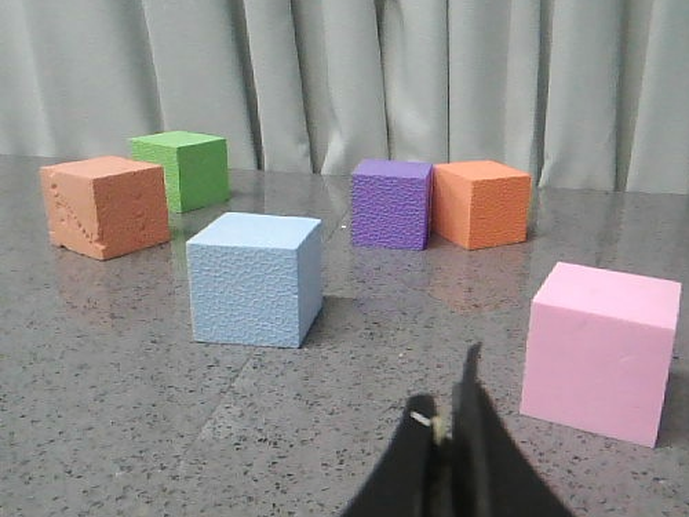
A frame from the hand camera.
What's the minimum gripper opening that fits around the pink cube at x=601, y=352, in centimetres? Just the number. 6.3
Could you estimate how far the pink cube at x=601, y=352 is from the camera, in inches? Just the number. 11.8
